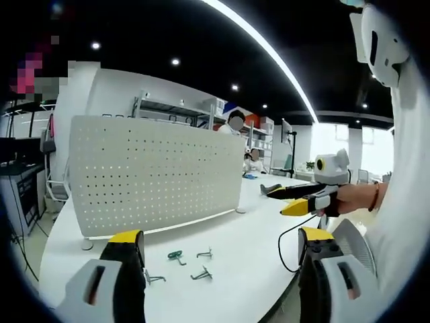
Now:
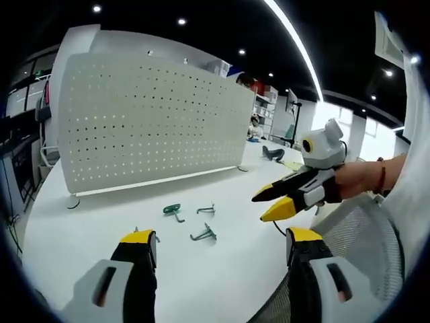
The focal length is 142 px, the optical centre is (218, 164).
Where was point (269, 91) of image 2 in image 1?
[265, 123]
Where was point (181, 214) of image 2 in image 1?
[183, 258]
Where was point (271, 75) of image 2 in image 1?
[265, 106]
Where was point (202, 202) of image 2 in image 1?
[201, 247]
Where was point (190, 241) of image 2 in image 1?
[191, 280]
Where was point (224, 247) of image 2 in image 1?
[219, 284]
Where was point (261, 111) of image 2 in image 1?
[259, 144]
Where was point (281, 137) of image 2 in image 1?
[280, 169]
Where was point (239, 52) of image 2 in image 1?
[232, 87]
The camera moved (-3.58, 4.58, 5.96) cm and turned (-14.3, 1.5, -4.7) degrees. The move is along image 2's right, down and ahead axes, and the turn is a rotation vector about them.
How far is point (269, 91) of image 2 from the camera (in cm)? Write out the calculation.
Same point in image 1: (265, 123)
Lens distortion: too large to triangulate
Estimated depth ≈ 438.6 cm
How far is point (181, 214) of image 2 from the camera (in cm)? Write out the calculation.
Same point in image 1: (183, 258)
Lens distortion: too large to triangulate
Estimated depth ≈ 31.3 cm
